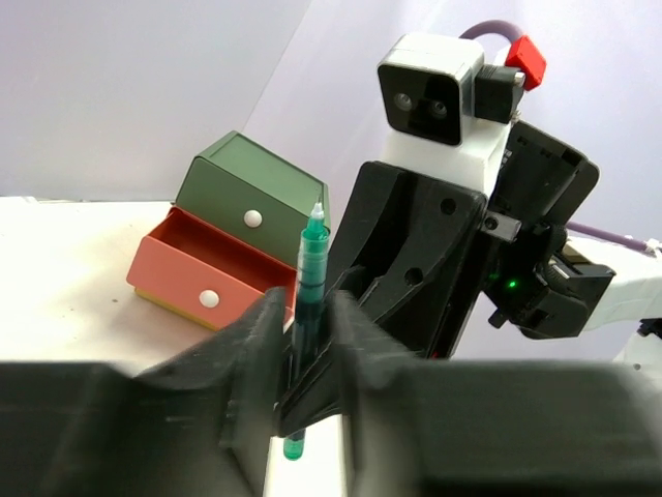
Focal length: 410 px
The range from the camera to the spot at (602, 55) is 25in.
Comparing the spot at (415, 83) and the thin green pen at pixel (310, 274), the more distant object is the spot at (415, 83).
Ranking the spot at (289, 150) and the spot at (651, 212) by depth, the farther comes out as the spot at (289, 150).
